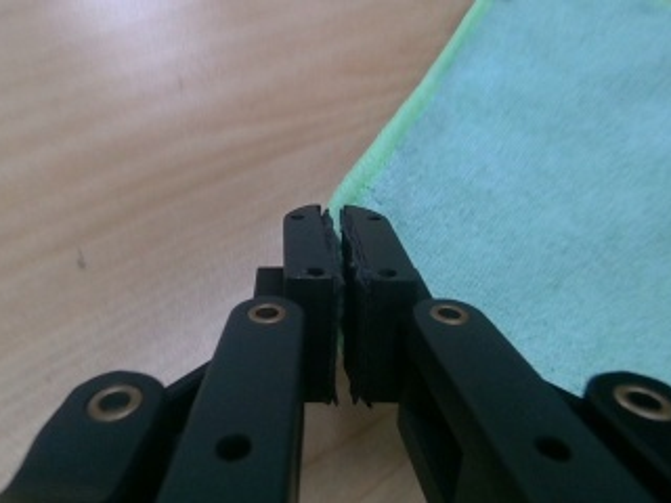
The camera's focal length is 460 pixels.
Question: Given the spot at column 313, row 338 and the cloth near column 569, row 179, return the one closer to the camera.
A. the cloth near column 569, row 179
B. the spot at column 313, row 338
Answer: B.

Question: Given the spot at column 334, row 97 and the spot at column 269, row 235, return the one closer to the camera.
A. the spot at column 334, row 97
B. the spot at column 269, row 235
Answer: B.

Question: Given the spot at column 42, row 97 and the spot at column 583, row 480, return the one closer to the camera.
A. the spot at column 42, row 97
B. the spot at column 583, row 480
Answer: B.

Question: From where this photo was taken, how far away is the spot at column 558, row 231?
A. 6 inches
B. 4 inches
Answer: A.

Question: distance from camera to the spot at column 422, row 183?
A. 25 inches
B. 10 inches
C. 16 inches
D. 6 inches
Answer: D.

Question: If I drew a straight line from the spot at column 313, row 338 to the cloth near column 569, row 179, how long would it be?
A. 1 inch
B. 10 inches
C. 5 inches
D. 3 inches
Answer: C.

